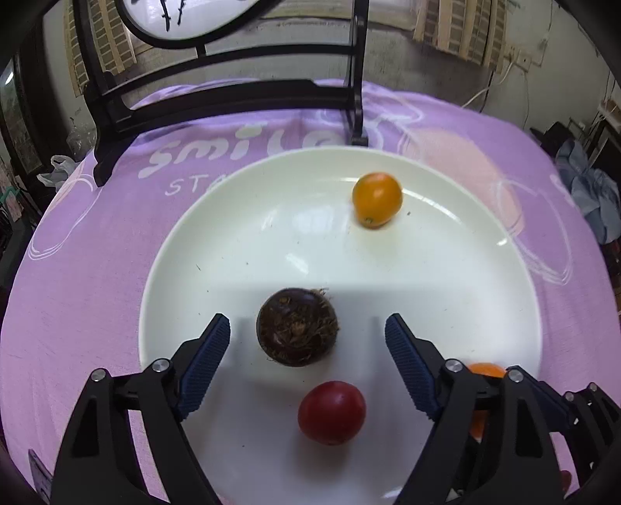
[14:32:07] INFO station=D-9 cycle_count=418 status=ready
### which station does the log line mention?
station D-9

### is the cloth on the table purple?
yes, it's light purple

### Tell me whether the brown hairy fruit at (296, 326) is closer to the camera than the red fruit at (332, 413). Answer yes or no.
no

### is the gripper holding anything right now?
no, its jaws are open and not gripping anything.

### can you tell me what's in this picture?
a black gripper reaches over a white plate with a few small round fruits on it, set on a purple cloth with a black-framed stand behind.

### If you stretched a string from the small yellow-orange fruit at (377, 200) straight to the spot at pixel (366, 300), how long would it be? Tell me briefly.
Around 67 millimetres, point to point.

